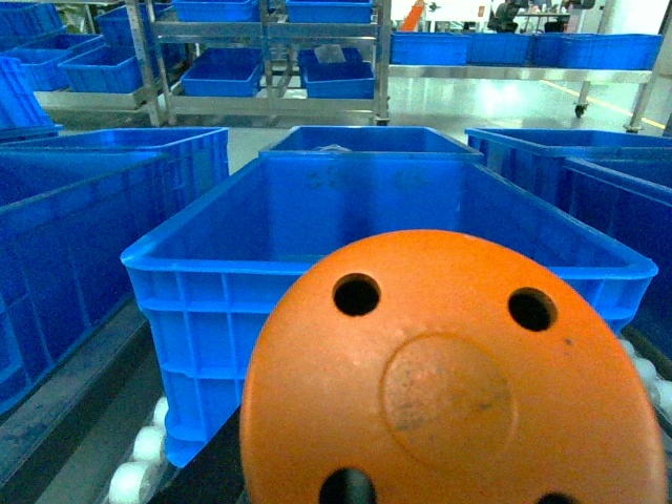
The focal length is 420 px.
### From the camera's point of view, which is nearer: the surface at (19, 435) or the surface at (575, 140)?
The surface at (19, 435).

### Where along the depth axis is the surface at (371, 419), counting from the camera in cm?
6.4 centimetres.

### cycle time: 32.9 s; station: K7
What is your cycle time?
My cycle time is 32.9 s.

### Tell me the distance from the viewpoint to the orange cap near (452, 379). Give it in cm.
6.5 centimetres.

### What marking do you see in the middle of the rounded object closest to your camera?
There is a faint circular outline in the middle of its face, between the dark holes.

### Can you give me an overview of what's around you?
I'm looking at several open blue plastic bins, with one directly ahead and others beside and behind it. More blue bins sit on metal racks in the background. A rounded orange part with dark holes fills much of the lower foreground.

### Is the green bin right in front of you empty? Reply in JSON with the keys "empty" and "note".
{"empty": true, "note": "The bin in front is blue, not green, and no items are visible in it."}

